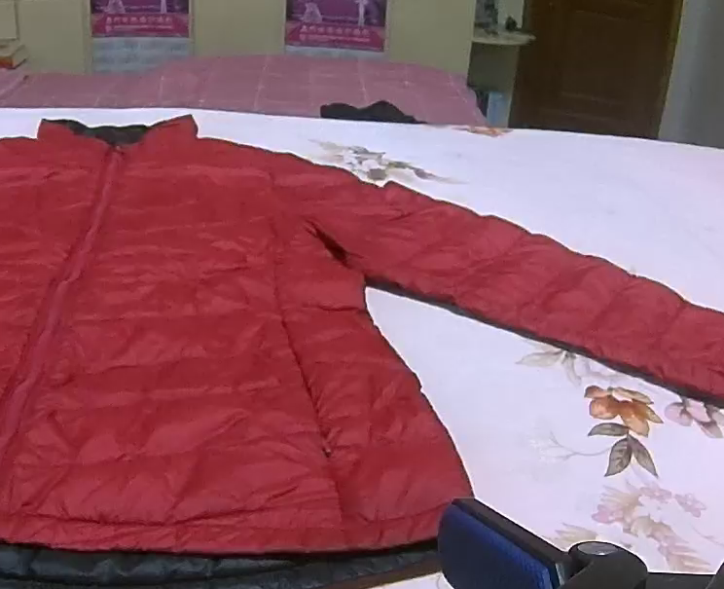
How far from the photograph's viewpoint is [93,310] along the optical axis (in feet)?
1.411

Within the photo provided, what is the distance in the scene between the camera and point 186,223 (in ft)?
1.748

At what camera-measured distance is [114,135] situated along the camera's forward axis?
716 millimetres

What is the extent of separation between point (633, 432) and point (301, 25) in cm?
246.2

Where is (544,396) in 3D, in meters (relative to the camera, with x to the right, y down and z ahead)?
(0.115, 0.061, 0.442)

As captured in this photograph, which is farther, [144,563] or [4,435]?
[4,435]

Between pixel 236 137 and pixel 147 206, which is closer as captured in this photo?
pixel 147 206

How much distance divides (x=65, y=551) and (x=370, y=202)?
0.402 meters

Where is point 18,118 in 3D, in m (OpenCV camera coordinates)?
(-0.401, -0.218, 0.789)

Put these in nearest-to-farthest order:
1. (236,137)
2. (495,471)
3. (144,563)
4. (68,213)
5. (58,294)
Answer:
(144,563) < (495,471) < (58,294) < (68,213) < (236,137)

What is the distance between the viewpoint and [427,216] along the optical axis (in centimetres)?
58.8

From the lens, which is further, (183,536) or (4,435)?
(4,435)

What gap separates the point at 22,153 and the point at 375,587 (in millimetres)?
530

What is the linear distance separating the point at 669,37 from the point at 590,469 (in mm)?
3325

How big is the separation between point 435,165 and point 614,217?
0.198 m

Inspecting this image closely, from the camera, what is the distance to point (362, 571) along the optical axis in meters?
0.293

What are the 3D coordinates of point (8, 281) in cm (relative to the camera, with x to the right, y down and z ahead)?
(-23.5, -1.0, 44.9)

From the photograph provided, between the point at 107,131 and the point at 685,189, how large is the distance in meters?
0.676

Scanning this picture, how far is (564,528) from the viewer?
347mm

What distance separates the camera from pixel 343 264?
52.4 centimetres

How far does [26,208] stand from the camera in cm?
53.0

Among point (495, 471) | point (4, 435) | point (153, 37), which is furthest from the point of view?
point (153, 37)

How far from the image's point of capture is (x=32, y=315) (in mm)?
421
